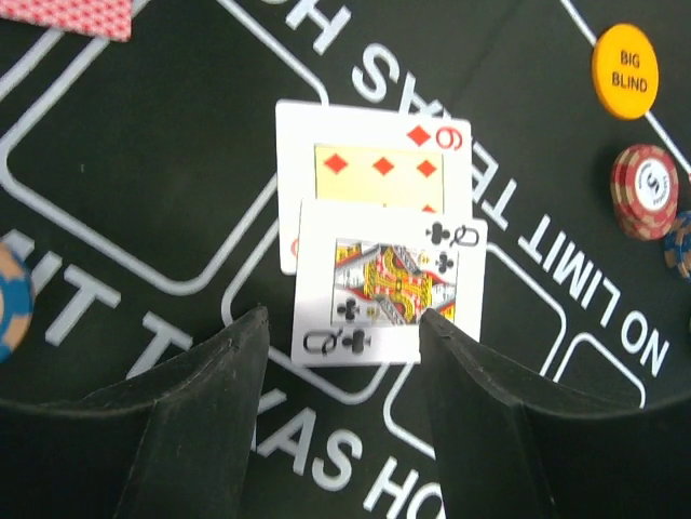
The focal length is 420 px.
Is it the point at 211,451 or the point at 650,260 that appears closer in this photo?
the point at 211,451

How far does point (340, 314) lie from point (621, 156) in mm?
165

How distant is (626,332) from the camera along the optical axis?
0.232 metres

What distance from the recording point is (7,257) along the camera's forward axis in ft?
0.377

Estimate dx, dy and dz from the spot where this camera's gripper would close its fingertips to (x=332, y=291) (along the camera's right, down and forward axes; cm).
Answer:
(-0.4, -0.9, 1.4)

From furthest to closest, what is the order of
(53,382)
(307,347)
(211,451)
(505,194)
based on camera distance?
(505,194) > (307,347) > (53,382) > (211,451)

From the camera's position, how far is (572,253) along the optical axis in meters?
0.214

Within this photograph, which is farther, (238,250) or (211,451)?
(238,250)

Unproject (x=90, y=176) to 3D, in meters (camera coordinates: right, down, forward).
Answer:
(-0.080, -0.027, 0.131)

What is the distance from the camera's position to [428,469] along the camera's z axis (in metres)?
0.182

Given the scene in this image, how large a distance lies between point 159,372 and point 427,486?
14.0cm

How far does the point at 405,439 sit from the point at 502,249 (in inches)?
3.76

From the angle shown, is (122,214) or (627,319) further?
(627,319)

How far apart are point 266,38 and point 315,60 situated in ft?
0.064

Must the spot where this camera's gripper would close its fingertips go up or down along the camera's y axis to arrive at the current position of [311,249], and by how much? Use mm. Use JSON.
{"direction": "up", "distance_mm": 25}

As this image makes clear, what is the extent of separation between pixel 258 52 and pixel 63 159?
0.243 feet

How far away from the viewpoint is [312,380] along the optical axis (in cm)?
16.1

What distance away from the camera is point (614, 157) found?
225 millimetres

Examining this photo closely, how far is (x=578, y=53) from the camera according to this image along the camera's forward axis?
21.3 centimetres

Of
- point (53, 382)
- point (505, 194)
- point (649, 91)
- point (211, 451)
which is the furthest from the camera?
point (649, 91)

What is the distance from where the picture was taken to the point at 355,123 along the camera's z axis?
0.545 feet

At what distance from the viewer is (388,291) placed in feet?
0.567

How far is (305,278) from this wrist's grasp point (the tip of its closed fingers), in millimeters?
22

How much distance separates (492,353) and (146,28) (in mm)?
145

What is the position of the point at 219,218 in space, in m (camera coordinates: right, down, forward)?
(-0.044, -0.016, 0.147)

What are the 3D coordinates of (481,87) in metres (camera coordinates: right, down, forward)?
(0.061, -0.080, 0.190)

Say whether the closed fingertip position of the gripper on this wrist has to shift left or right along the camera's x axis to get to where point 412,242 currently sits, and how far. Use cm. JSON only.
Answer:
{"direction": "right", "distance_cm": 2.9}
